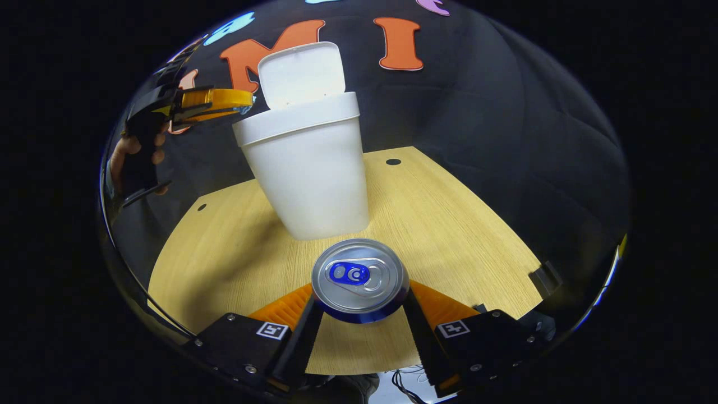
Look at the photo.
[request] Report the point-to-point distance between the point at x=313, y=120 and the point at x=299, y=230. Measure in cm.
[reply] 23.1
[request] what is distance of the point at x=288, y=81 to the camera
Measure in cm.
[reply] 31.9
[request] Please compute the straight-line distance between the point at x=375, y=87 and the point at x=389, y=204. Measure in cm.
[reply] 45.8
[request] the depth at the point at x=254, y=119? Measure in cm.
[reply] 17.7
